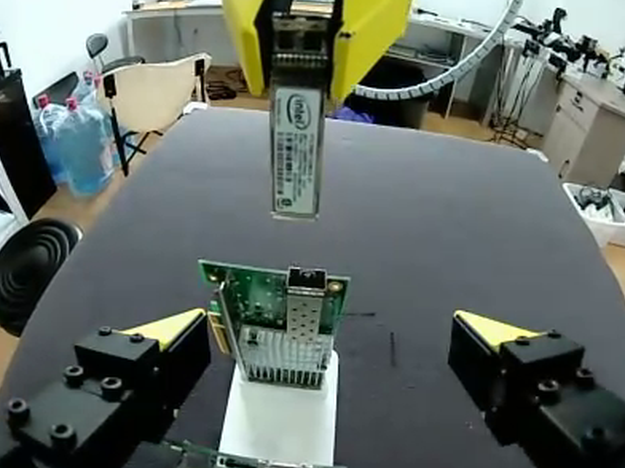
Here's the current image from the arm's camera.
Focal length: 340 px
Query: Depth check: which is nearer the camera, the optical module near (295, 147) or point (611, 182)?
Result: optical module near (295, 147)
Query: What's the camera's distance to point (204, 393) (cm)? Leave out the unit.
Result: 23.4
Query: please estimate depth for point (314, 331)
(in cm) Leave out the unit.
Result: 16.0
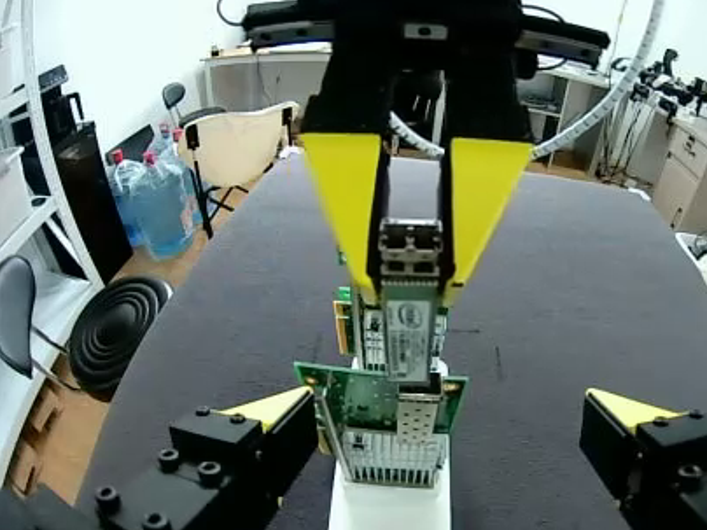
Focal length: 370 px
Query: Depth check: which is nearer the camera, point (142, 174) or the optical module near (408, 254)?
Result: optical module near (408, 254)
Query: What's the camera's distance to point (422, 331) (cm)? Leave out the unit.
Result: 11.4
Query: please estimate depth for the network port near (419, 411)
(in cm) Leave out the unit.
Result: 12.7
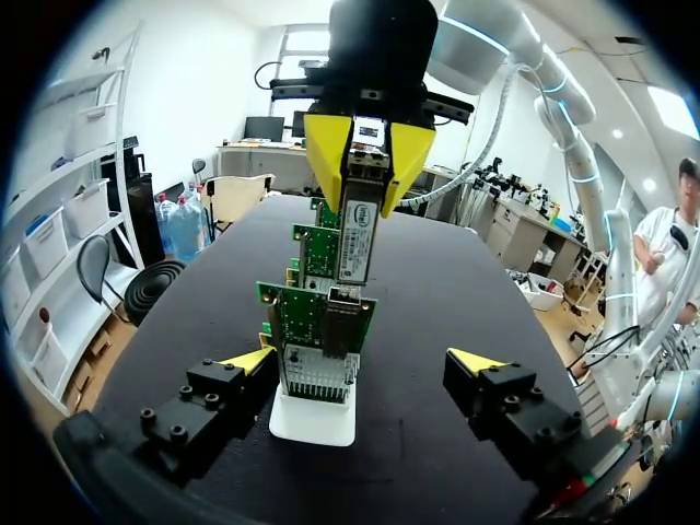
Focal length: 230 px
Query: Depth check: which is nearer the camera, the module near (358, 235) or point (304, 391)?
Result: module near (358, 235)
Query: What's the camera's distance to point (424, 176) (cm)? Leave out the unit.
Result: 261.5
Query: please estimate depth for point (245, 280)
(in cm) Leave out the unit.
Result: 33.0
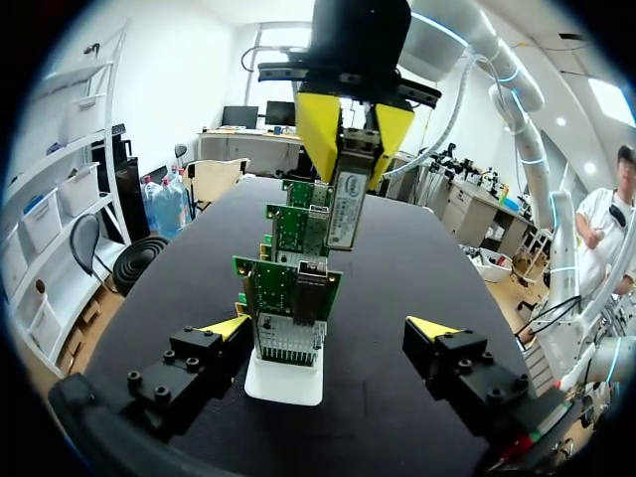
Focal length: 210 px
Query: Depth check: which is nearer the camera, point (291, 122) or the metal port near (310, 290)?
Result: metal port near (310, 290)
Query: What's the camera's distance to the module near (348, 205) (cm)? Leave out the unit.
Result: 8.9
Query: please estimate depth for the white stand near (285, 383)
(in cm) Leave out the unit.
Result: 17.7
